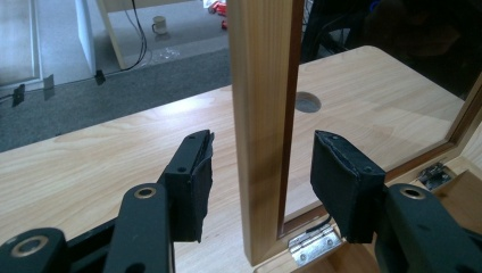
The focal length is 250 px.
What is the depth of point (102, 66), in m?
1.486
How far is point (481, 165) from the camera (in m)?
0.325
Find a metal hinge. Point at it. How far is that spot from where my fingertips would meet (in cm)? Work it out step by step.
Where the fingertips would meet: at (262, 152), depth ≈ 11.4 cm
Metal hinge: at (314, 242), depth ≈ 17.5 cm
Forward = object depth - fingertip depth = 17.5 - 11.4 = 6.1 cm
Right of the fingertips ≈ 4.2 cm
Down from the fingertips ≈ 6.8 cm
Total distance = sqrt(forward^2 + right^2 + down^2) = sqrt(6.1^2 + 4.2^2 + 6.8^2) = 10.1 cm
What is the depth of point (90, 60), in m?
1.408
